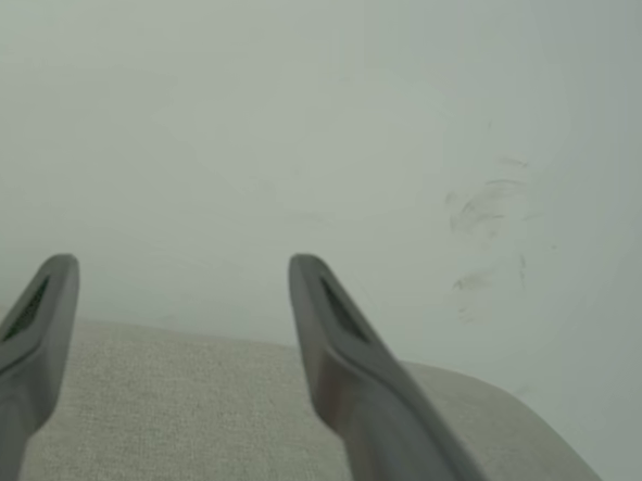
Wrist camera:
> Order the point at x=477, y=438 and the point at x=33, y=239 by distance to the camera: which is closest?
The point at x=477, y=438
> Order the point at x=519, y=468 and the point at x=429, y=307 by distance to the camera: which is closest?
The point at x=519, y=468
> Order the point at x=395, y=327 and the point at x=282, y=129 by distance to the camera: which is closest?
The point at x=282, y=129
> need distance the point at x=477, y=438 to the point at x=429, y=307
Approx. 283mm
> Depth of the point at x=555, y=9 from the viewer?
Approx. 615mm
